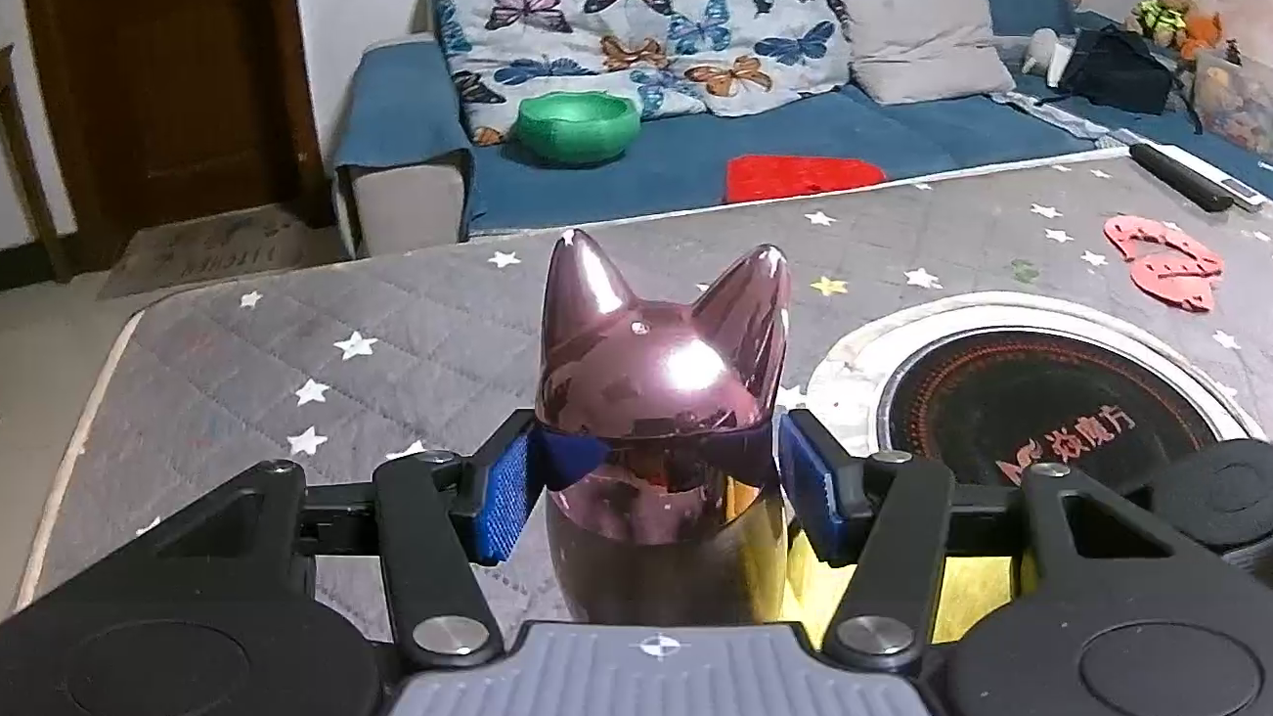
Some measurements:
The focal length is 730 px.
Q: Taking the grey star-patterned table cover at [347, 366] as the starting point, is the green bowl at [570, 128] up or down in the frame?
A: up
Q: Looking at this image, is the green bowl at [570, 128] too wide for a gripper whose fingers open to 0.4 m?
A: nope
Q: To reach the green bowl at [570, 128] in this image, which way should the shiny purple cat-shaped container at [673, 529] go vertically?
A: up
